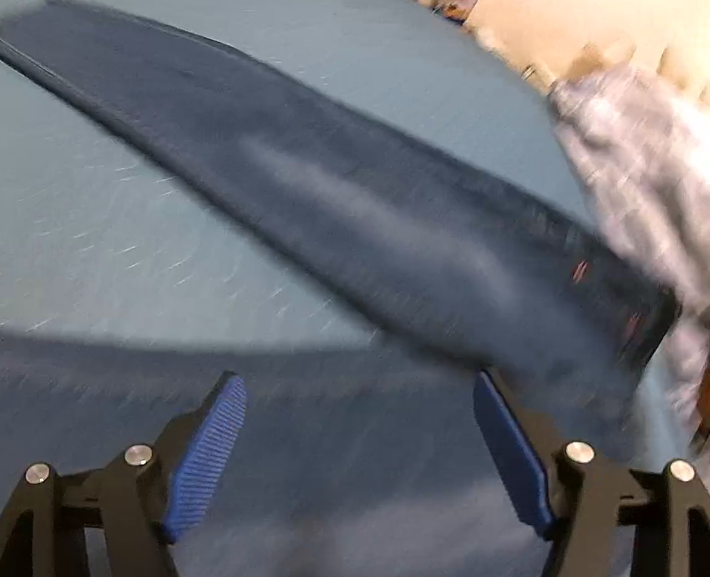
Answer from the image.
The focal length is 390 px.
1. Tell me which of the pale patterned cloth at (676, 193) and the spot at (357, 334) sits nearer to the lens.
spot at (357, 334)
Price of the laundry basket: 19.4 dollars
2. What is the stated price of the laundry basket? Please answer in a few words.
19.4 dollars
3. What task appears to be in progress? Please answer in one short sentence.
A gripper appears to be handling or folding a pair of trousers.
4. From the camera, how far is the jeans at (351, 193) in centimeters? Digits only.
34.5
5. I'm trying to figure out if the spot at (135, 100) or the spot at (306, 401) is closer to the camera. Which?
spot at (306, 401)
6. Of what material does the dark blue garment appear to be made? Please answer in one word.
Denim
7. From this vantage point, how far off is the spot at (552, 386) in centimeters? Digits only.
34.0
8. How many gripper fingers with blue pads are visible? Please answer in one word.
Two
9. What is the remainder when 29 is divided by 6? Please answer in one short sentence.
The remainder is 5.
